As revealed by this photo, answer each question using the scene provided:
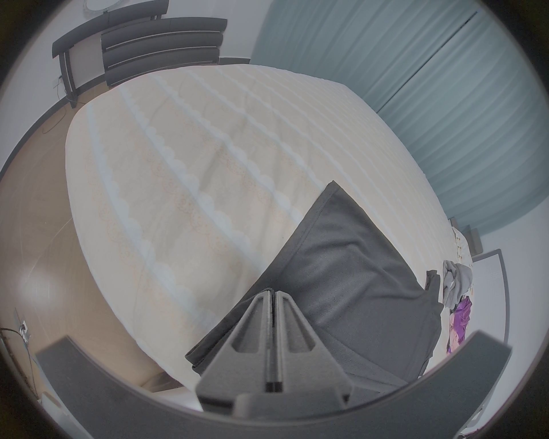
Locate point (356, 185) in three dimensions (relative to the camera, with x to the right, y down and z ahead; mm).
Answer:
(164, -68, 268)

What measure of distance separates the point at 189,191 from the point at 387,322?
0.349m

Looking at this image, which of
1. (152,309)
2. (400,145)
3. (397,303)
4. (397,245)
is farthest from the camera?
(400,145)

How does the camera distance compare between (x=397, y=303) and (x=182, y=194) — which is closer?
(x=182, y=194)

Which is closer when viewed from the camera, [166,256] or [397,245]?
[166,256]

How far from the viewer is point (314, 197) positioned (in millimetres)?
212

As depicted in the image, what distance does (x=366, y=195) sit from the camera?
0.886 feet

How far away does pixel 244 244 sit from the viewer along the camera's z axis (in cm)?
15.2

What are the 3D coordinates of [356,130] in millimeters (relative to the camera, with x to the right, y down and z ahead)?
(268, -291, 399)

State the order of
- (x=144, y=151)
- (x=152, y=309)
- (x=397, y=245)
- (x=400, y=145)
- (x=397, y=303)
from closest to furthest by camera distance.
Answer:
(x=152, y=309)
(x=144, y=151)
(x=397, y=303)
(x=397, y=245)
(x=400, y=145)

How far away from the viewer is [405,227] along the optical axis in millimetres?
306

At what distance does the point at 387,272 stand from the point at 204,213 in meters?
0.292

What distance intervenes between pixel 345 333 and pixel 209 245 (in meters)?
0.196

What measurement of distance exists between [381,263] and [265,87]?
465 millimetres

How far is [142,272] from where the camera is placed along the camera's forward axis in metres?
0.104

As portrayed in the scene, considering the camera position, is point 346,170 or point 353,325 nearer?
point 353,325

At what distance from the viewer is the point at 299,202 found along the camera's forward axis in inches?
7.81

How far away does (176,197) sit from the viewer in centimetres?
13.9

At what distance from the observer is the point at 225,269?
136mm

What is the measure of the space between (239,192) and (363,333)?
0.256m

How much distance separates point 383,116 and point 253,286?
159.5 centimetres

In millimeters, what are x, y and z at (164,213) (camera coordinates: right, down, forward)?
(-111, -6, 129)

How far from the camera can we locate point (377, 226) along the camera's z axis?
251 mm
